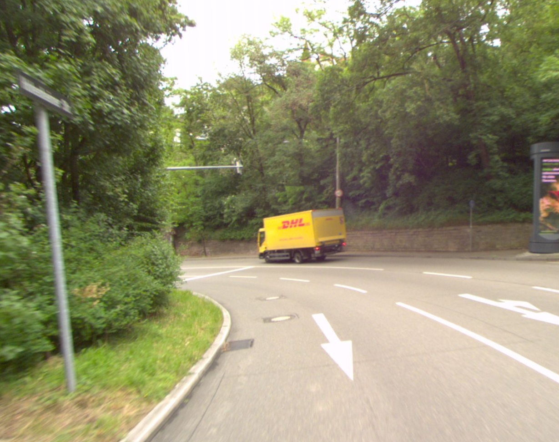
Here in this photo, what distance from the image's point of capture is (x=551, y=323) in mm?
6325

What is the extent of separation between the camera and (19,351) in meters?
5.11

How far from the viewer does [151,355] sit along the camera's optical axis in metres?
6.66

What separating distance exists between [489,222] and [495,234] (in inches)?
29.4

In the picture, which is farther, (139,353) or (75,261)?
(75,261)

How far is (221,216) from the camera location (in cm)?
4529

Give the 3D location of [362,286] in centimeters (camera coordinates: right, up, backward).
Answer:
(308, -234, -1461)

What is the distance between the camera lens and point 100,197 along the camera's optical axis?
859 centimetres

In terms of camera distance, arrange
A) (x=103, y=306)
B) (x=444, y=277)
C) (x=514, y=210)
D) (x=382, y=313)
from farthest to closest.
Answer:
(x=514, y=210), (x=444, y=277), (x=382, y=313), (x=103, y=306)

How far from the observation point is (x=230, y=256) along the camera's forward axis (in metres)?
39.3

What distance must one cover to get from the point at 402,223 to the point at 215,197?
22.6m

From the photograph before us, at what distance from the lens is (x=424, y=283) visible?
526 inches

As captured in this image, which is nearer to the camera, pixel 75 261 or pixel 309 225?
pixel 75 261

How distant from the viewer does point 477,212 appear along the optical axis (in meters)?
22.5

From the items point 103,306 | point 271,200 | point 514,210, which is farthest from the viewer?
point 271,200

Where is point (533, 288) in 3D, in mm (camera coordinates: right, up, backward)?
(6912, -1790, -9951)

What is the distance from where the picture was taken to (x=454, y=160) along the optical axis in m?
27.6

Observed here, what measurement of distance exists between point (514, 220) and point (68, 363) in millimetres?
21181

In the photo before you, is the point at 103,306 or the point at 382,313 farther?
the point at 382,313

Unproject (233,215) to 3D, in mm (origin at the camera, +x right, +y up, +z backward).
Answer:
(-4148, 514, -44950)

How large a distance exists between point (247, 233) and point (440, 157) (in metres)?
19.9

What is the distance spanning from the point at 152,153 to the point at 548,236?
1511 centimetres

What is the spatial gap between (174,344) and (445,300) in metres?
6.38
